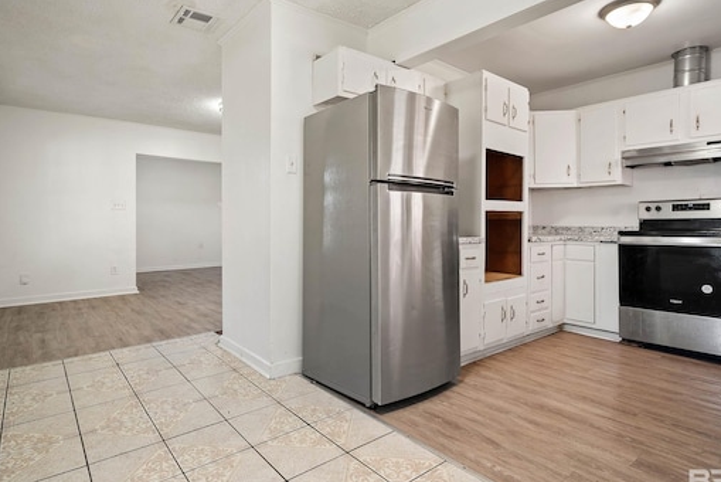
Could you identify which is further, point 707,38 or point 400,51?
point 707,38

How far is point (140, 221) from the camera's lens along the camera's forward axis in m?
7.63

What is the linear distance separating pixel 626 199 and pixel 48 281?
274 inches

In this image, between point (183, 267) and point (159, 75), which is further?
point (183, 267)

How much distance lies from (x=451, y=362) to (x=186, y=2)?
2978 mm

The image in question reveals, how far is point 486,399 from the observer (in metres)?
2.46

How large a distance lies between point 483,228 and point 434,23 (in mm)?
1502

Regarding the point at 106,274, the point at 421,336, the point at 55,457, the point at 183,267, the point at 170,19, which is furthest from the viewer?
the point at 183,267

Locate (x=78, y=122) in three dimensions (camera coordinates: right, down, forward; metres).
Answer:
(-3.95, -1.66, 5.17)

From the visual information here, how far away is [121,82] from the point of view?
4.07 metres

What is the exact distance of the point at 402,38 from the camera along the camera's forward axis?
2869 millimetres

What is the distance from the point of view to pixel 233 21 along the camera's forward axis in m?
2.88

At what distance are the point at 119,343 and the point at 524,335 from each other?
3.51 meters

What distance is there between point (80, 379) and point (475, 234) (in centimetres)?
297

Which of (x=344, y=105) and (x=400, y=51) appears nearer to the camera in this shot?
(x=344, y=105)

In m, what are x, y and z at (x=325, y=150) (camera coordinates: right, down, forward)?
(-0.23, -0.58, 2.51)

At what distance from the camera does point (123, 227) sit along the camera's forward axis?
5598mm

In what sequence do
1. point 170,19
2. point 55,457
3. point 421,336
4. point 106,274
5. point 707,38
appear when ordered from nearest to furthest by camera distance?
point 55,457
point 421,336
point 170,19
point 707,38
point 106,274

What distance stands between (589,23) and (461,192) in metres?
1.57

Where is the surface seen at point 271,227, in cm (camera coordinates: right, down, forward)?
(-61, -9, 263)

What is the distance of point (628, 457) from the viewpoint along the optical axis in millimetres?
1894

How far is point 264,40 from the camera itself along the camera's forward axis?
104 inches

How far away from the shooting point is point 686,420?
2.27 meters
